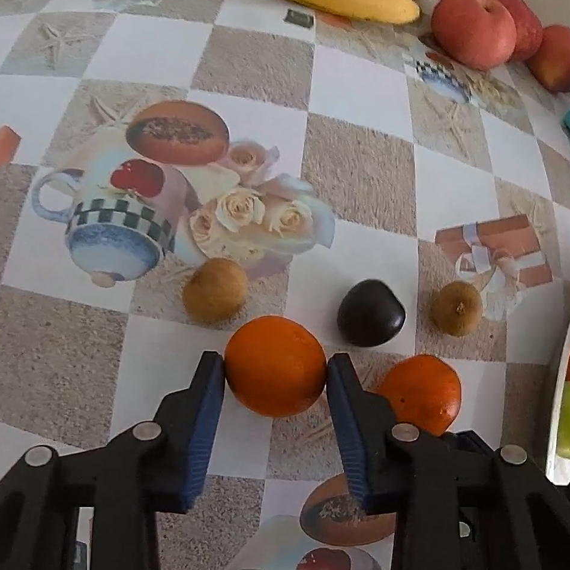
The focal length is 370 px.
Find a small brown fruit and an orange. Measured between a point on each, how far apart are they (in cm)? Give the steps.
Small brown fruit: at (456, 306), depth ≈ 15.3 cm
Orange: at (276, 366), depth ≈ 11.6 cm
Offset in the image plane ≈ 8.4 cm
Depth offset = 15.3 - 11.6 = 3.7 cm
Straight-line distance = √(offset in the image plane² + depth offset²) = √(8.4² + 3.7²) = 9.2 cm
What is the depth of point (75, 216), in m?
0.151
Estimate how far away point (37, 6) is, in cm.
18.2
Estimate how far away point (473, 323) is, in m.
0.153
